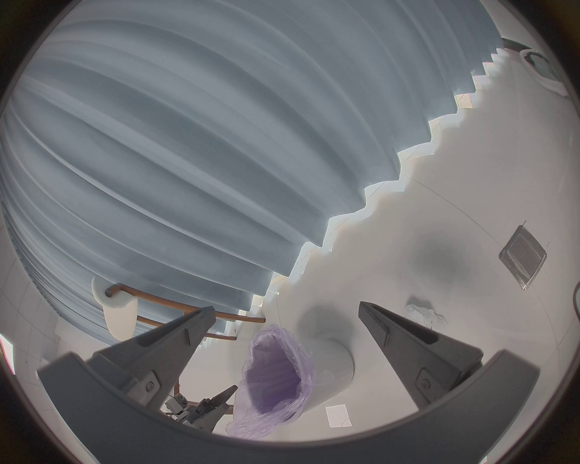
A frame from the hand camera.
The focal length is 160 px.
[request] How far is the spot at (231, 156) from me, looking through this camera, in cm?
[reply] Its depth is about 41.8 centimeters.
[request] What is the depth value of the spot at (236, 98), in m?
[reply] 0.277 meters or so.
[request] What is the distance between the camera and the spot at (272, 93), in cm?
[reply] The depth is 31.8 centimeters.
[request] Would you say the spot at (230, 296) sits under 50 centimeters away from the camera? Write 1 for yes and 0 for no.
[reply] 0
